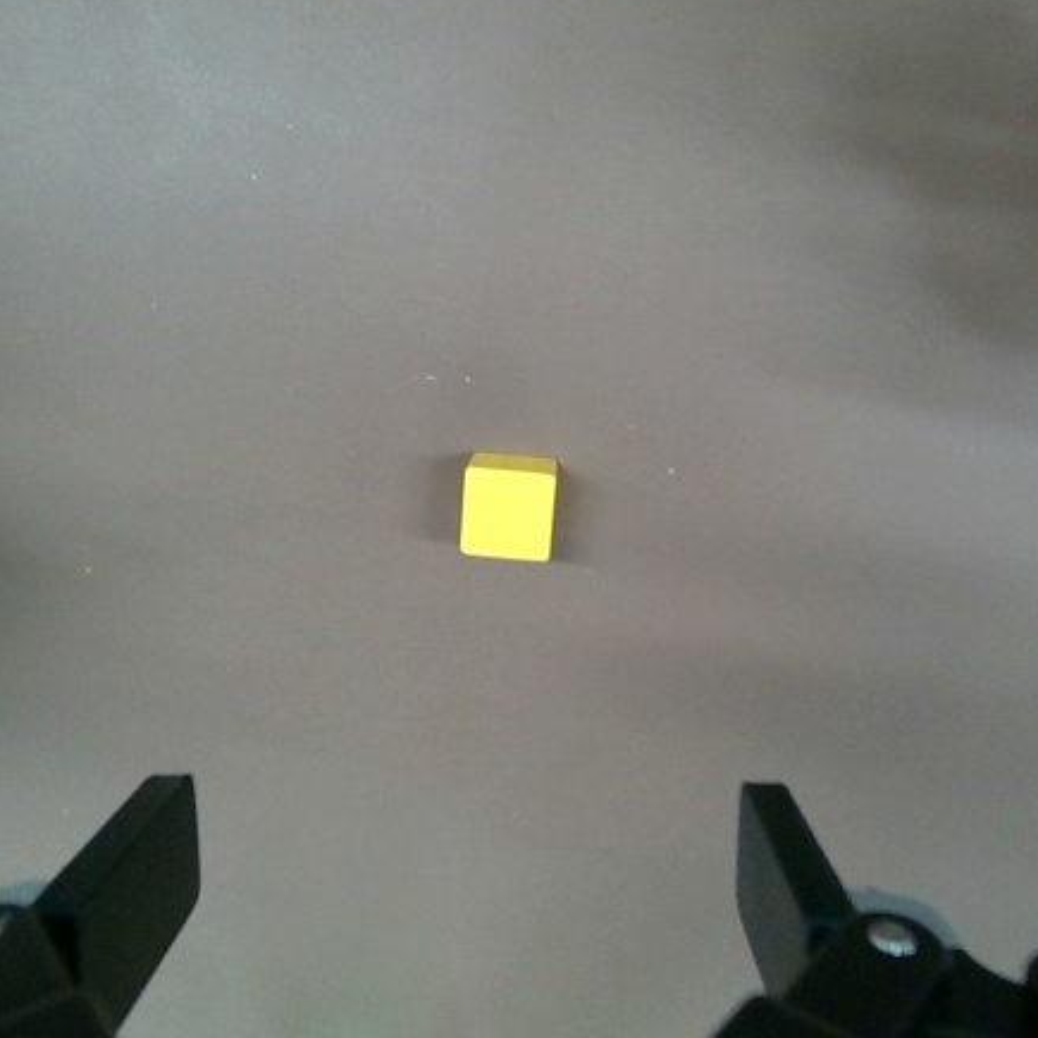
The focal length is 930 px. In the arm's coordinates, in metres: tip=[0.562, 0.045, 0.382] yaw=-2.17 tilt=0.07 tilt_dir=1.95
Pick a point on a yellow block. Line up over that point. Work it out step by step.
Yellow block: at (509, 490)
Going straight down, the gripper lands at: (536, 467)
Gap right in the picture ≈ -0.013 m
Gap up in the picture ≈ -0.010 m
Picture right, in the arm's axes = (cos(yaw), sin(yaw)) = (cos(-2.17), sin(-2.17)) = (-0.564, -0.826)
Picture up, in the arm's axes = (-sin(yaw), cos(yaw)) = (0.826, -0.564)
Move = gap right * picture right + gap up * picture up = -0.013 * (-0.564, -0.826) + (-0.010) * (0.826, -0.564) = (-0.001, 0.016) m
Goal = tip + move = (0.562, 0.045) + (-0.001, 0.016) = (0.561, 0.061) m
Length of the move = sqrt((-0.001)^2 + 0.016^2) = 0.016 m
Lined up before moving (within 0.02 m)? 0.016 < 0.02, so yes
